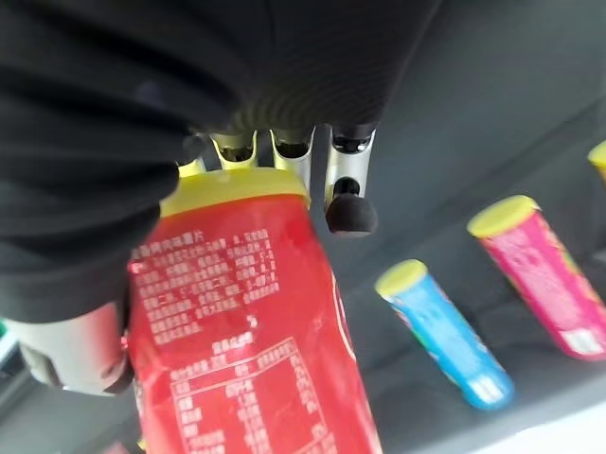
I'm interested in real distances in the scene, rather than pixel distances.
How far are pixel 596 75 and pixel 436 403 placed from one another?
20.11 inches

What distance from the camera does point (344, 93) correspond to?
66 millimetres

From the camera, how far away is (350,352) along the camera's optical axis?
0.103m

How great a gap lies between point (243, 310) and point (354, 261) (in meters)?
0.506

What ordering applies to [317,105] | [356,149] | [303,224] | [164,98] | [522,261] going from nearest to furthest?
[164,98] → [317,105] → [303,224] → [356,149] → [522,261]

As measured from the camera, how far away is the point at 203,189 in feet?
0.287

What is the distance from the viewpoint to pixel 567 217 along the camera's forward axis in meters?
0.451

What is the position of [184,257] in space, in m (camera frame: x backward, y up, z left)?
(-0.083, -0.004, 0.029)

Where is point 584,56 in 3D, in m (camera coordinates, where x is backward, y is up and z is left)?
(-0.396, 0.254, -0.401)

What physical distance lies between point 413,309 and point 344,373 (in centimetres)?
28.4

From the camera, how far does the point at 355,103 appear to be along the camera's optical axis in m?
0.070

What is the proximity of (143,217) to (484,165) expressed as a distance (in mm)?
539

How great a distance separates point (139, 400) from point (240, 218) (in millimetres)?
57

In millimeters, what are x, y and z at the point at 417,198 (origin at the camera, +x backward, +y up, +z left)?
(-508, 76, -217)

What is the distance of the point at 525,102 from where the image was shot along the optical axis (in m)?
0.431

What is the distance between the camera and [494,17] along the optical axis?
1.355 ft

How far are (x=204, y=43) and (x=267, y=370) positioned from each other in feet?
0.249

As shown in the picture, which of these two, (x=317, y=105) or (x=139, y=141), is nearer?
(x=139, y=141)

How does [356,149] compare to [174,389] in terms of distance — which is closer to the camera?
[174,389]

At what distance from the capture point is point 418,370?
1.762ft

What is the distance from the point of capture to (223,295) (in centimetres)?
8.3

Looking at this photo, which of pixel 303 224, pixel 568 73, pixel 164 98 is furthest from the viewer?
pixel 568 73

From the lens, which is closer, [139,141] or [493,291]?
[139,141]
